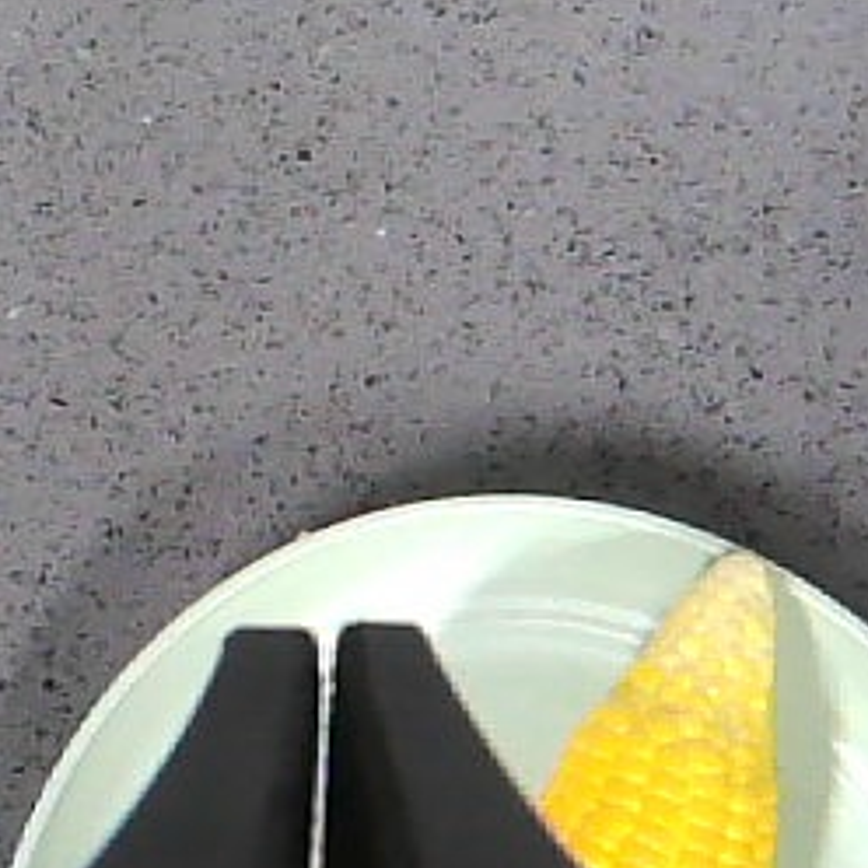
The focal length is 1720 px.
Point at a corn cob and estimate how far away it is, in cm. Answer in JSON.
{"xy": [659, 803], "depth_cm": 29.2}
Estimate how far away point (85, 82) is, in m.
0.40
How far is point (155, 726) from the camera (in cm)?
34.1
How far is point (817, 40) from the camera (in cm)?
36.7
